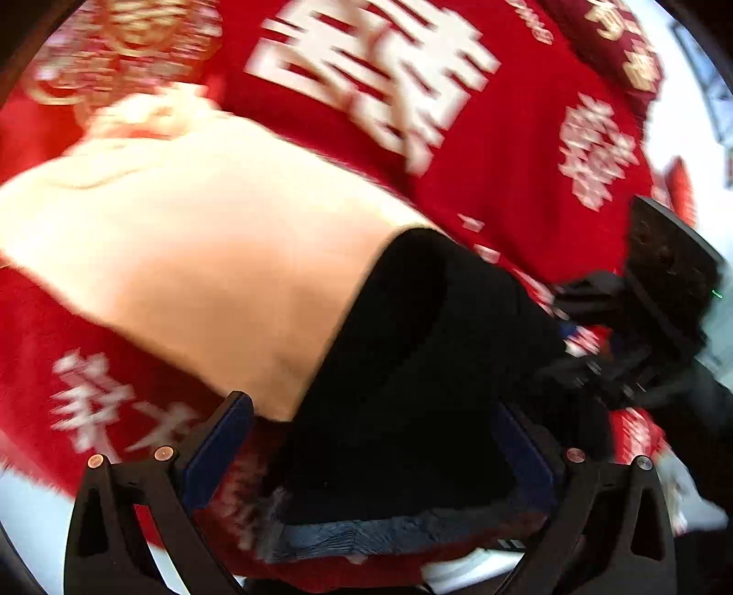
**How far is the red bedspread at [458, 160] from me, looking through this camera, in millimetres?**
around 425 millimetres

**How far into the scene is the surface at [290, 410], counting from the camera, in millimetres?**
around 154 millimetres

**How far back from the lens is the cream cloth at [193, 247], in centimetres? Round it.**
around 17 centimetres

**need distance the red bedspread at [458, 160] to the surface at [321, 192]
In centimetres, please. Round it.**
around 28 centimetres

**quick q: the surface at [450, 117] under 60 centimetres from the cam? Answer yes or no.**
yes

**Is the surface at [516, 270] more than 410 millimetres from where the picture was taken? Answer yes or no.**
yes

